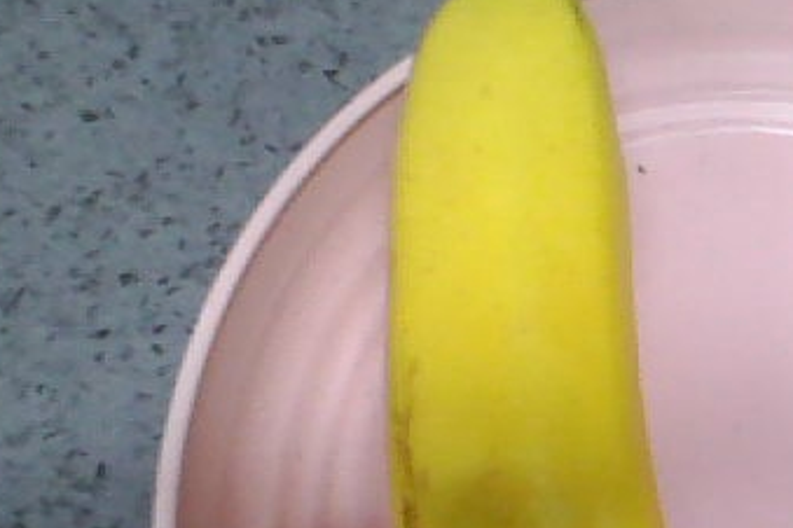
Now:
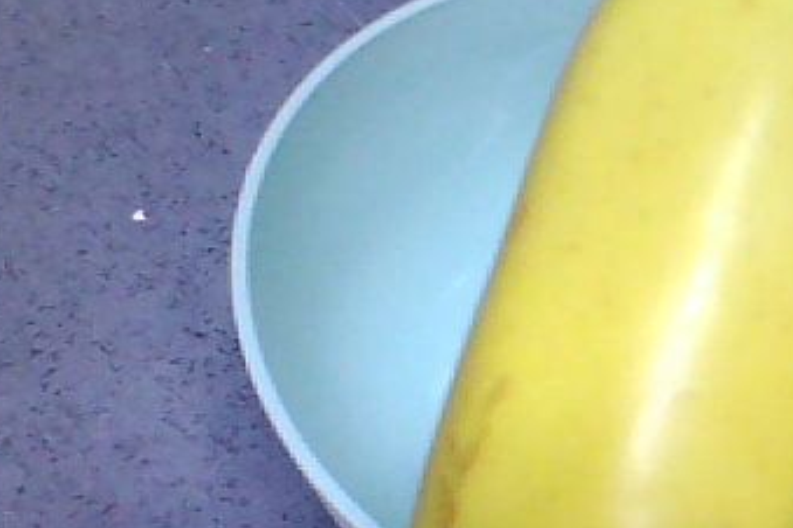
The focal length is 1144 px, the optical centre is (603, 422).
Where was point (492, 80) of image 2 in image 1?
out of view
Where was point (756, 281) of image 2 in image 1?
moved
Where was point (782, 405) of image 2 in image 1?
moved
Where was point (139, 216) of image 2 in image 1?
out of view
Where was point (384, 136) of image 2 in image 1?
out of view
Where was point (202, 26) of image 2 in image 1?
out of view
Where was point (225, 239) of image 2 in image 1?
out of view
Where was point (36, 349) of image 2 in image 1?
out of view
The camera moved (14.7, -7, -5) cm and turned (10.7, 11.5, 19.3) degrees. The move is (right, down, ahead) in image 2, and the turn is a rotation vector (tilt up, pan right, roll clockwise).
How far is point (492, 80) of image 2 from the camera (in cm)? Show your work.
Match in image 1: out of view, so can't triangulate
Depth by eye ≈ 31.7 cm
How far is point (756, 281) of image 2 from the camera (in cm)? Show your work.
Match in image 1: it moved, so can't triangulate
Depth by eye ≈ 10.5 cm
